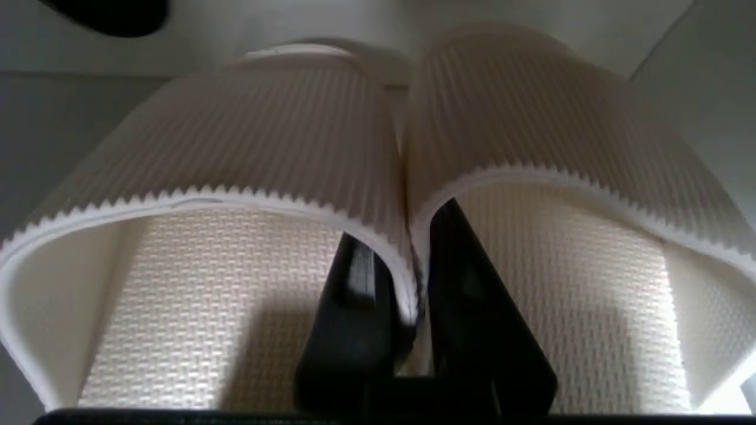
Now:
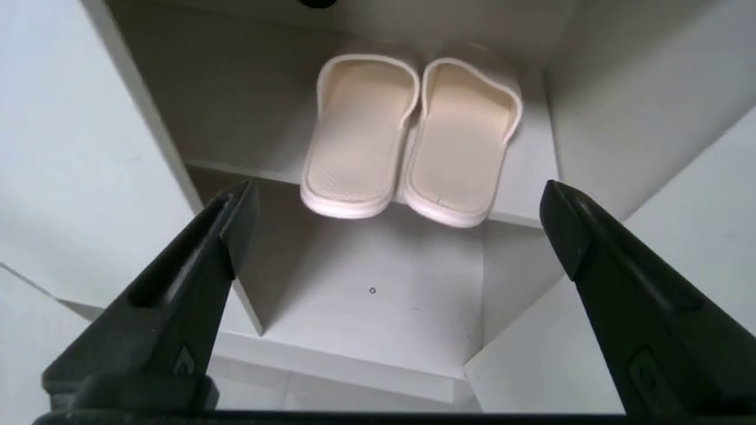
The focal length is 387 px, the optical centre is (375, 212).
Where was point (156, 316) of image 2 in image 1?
on the gripper
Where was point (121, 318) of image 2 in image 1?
on the gripper
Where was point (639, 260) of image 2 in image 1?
on the gripper
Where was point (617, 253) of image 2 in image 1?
on the gripper
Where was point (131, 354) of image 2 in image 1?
on the gripper
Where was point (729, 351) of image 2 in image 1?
on the gripper
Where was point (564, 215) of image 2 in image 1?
on the gripper
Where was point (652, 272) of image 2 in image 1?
on the gripper
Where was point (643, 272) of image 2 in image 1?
on the gripper
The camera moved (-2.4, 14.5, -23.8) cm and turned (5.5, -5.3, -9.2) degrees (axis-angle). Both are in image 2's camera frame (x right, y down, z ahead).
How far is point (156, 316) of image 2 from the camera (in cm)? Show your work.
Match in image 1: it moves with the camera, so can't triangulate
Depth by eye ≈ 7.2 cm
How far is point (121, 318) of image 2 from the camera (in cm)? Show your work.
Match in image 1: it moves with the camera, so can't triangulate
Depth by eye ≈ 7.1 cm
